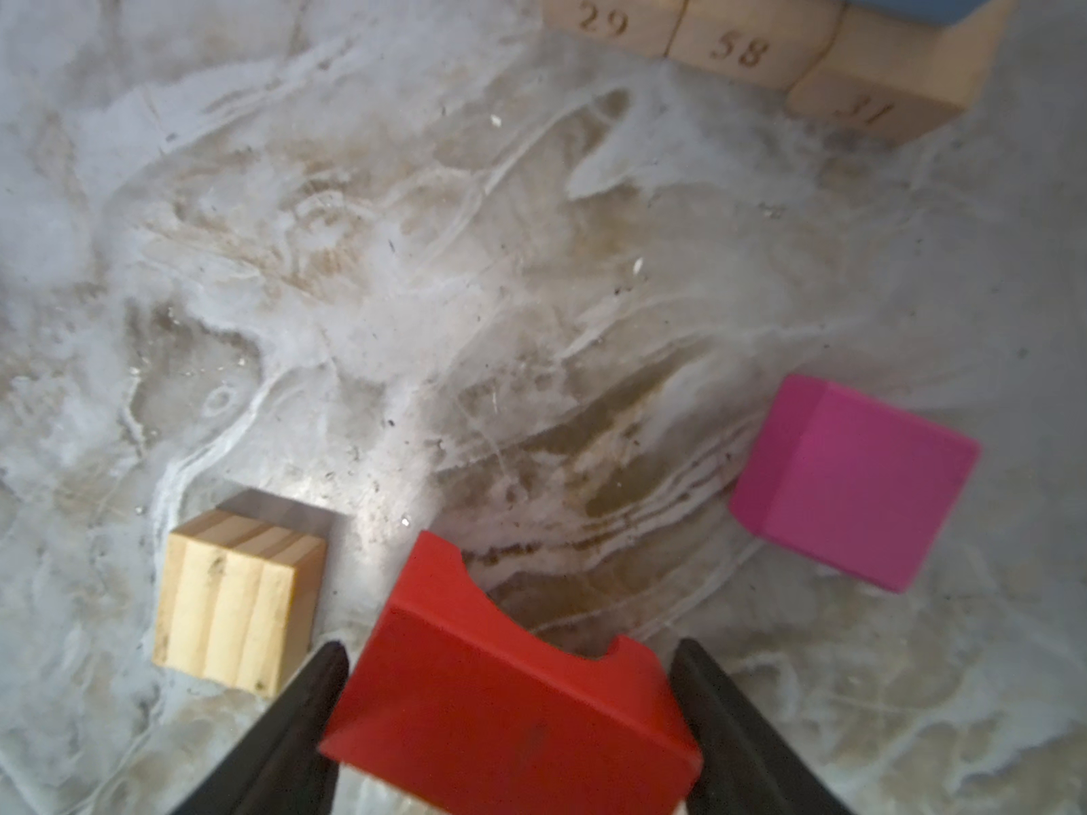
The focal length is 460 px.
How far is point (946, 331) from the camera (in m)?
0.093
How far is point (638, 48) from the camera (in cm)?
8.9
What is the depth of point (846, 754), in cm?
10.7
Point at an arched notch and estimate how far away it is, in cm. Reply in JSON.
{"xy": [504, 705], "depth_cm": 7.1}
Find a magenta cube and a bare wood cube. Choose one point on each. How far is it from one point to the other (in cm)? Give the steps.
Magenta cube: at (857, 479), depth ≈ 8.3 cm
Bare wood cube: at (239, 600), depth ≈ 9.8 cm
Offset in the image plane ≈ 12.4 cm
Depth offset = 9.8 - 8.3 = 1.5 cm
Total distance = √(offset in the image plane² + depth offset²) = √(12.4² + 1.5²) = 12.5 cm
